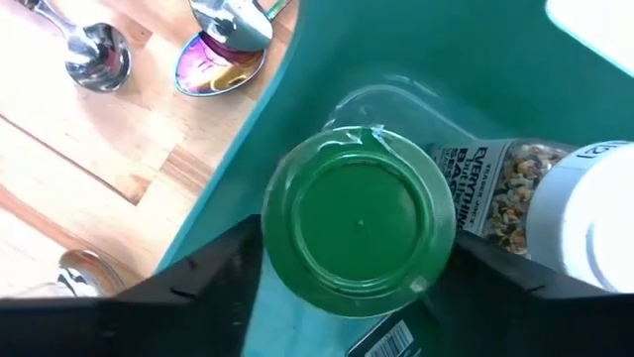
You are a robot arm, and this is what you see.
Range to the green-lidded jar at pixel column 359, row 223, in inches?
3.2 in
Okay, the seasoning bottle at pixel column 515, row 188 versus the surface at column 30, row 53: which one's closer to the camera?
The seasoning bottle at pixel column 515, row 188
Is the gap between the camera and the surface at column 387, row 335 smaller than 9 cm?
No
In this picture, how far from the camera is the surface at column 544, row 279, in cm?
6.5 cm
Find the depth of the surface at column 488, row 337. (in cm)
7.5 cm
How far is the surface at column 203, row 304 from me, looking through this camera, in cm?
6.2 cm
